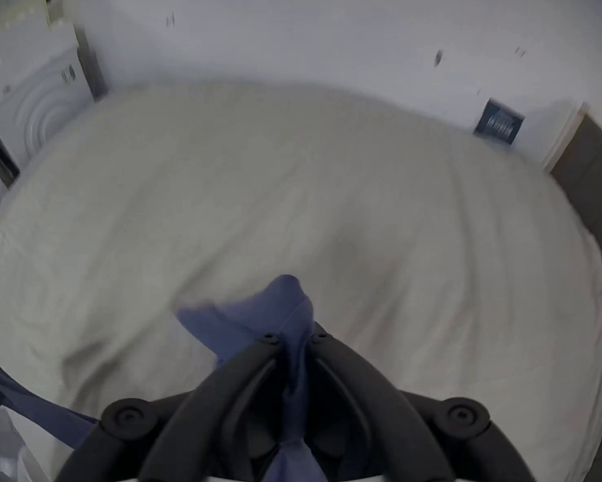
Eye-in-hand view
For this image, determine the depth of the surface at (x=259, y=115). I'd say 51.4cm.
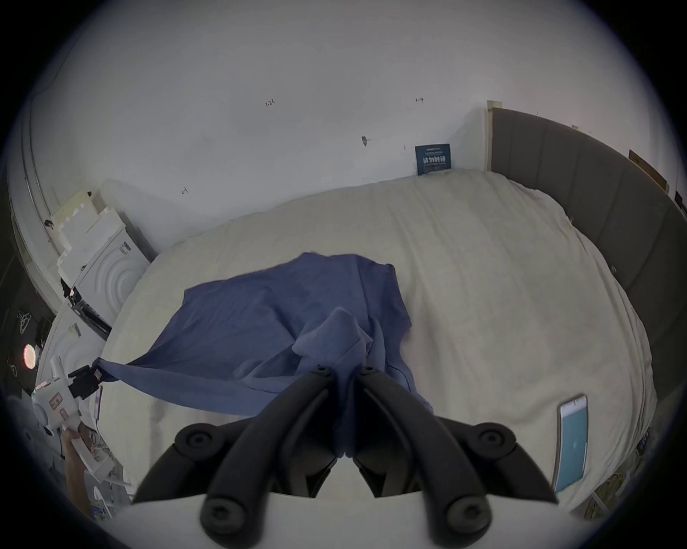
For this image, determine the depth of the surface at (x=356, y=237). I'd say 52.8cm.
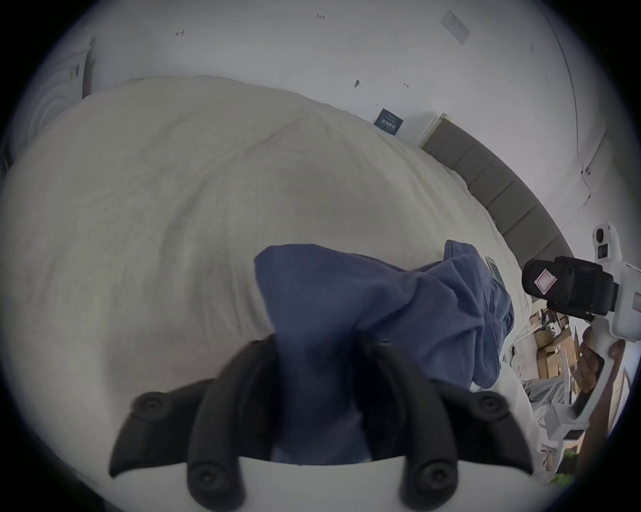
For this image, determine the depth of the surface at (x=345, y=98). I'd say 79.9cm.
